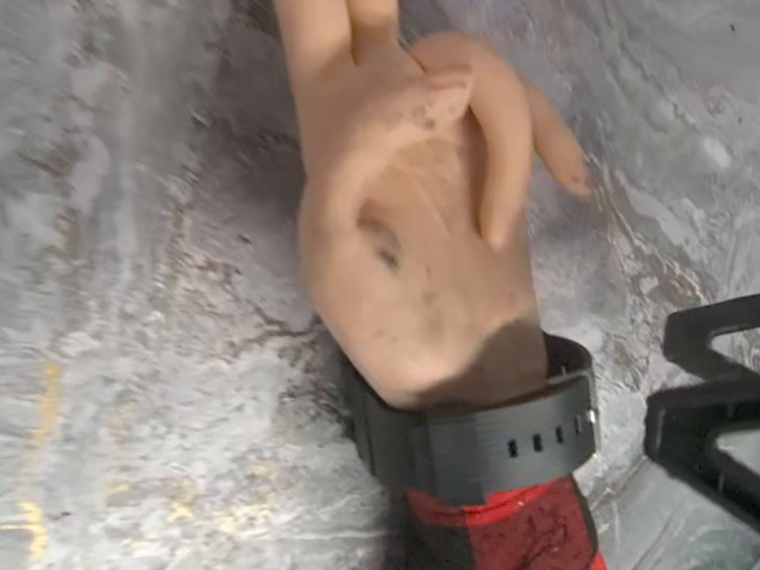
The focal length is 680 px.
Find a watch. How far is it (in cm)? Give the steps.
Location: (453, 452)
Opposite edges: (355, 440), (595, 409)
Apparent span = sqrt((595 - 355)^2 + (440 - 409)^2) = 242 px
Physical span ≈ 7.0 cm
Depth = focal length * physical span / apparent span = 680 * 7.0 / 242 = 19.7 cm
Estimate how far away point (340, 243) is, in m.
0.168
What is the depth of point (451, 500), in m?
0.189
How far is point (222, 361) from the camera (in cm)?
19.8
